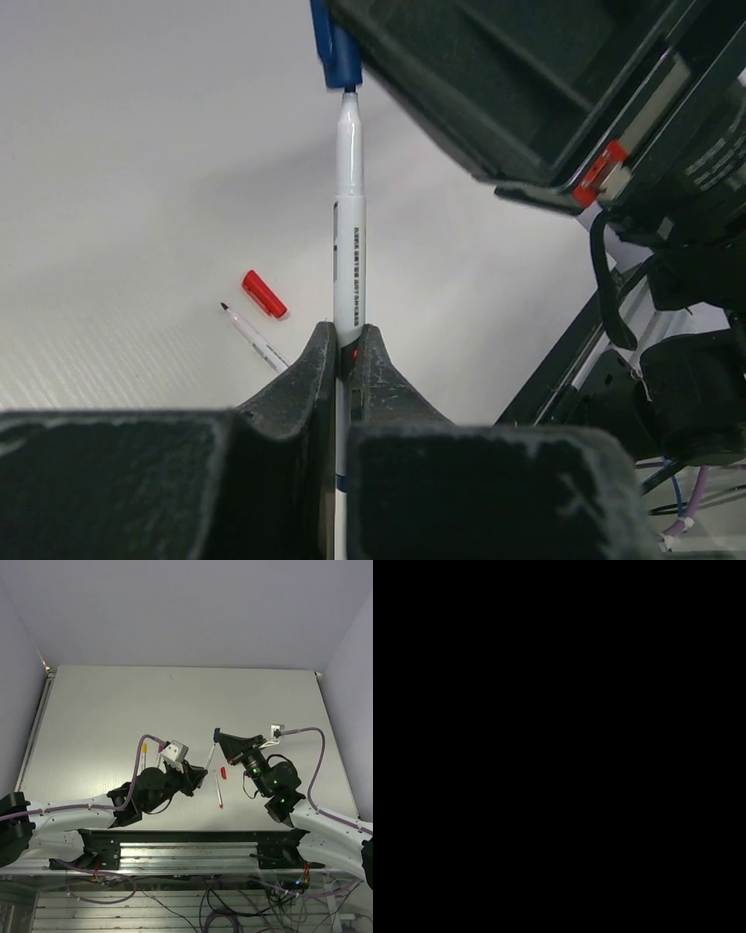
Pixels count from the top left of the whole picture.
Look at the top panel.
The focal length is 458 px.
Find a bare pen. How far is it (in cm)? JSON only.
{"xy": [254, 336], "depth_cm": 32.9}
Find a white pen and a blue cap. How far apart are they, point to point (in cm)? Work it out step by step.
White pen: pixel (347, 223), depth ~ 13.4 cm
Blue cap: pixel (336, 52), depth ~ 12.5 cm
Gap in the image plane ~ 4.6 cm
Depth gap = 13.4 - 12.5 = 0.9 cm
Total distance = sqrt(gap in the image plane**2 + depth gap**2) = sqrt(4.6**2 + 0.9**2) = 4.7 cm
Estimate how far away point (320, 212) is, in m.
0.417
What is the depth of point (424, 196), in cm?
49.3
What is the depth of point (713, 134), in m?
0.142
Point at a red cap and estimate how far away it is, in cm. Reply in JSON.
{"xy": [265, 295], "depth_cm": 34.2}
